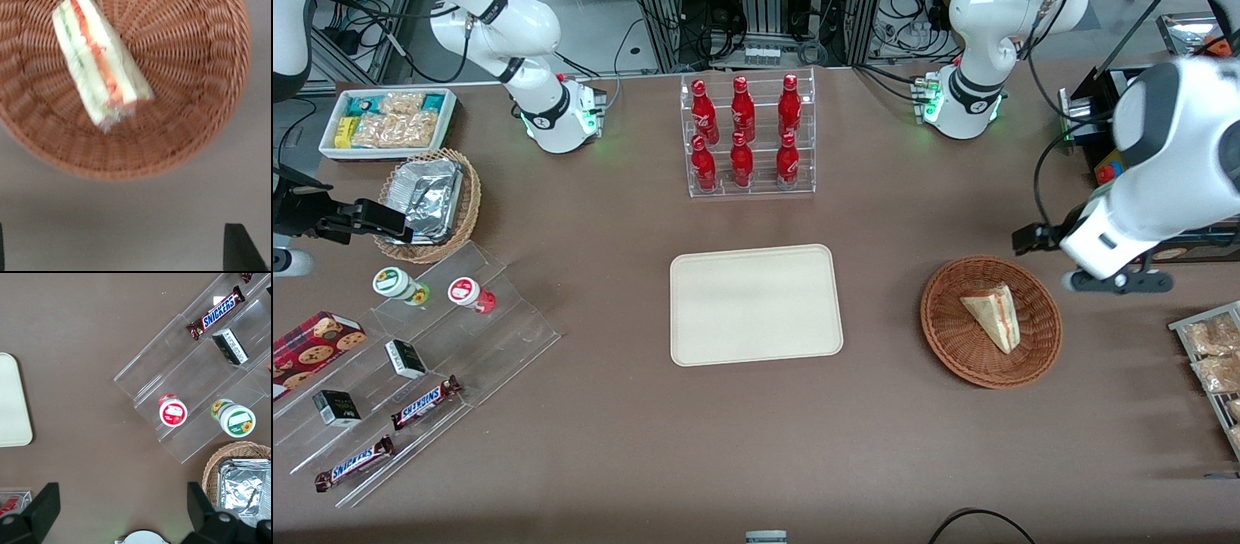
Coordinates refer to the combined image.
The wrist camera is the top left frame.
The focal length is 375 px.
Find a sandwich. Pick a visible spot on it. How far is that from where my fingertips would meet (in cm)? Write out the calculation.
Where the fingertips would meet: at (116, 228), depth ≈ 16.3 cm
Sandwich: at (100, 58), depth ≈ 35.3 cm
Ahead = object depth - fingertip depth = 35.3 - 16.3 = 19.0 cm
Right of the fingertips ≈ -2.9 cm
Down from the fingertips ≈ -9.9 cm
Distance = √(ahead² + right² + down²) = √(19.0² + (-2.9)² + (-9.9)²) = 21.6 cm
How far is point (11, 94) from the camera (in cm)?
42.9
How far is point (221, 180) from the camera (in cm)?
50.2
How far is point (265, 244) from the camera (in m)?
0.535
